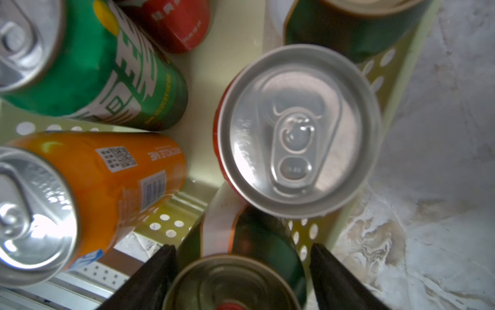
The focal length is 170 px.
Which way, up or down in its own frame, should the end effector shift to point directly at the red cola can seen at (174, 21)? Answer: up
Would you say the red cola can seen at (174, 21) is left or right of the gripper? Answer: left
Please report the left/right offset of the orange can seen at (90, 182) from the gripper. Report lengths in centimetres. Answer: left: 6.6cm
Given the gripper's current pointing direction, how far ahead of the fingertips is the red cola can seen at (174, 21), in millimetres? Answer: 89mm
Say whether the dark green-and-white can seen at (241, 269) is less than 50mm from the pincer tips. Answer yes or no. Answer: yes
